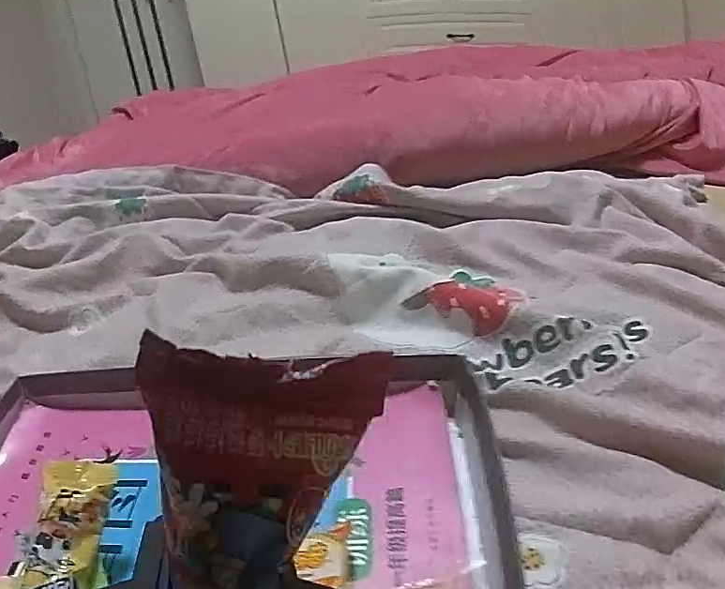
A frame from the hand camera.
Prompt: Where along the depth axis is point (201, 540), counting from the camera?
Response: Approximately 76mm

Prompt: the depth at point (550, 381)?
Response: Approximately 350mm

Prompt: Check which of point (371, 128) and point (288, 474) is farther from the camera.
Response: Point (371, 128)

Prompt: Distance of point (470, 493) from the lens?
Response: Approximately 279mm

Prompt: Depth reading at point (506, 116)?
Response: Approximately 750mm

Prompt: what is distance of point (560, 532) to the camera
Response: Approximately 257mm

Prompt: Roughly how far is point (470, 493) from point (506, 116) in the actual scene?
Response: Approximately 600mm

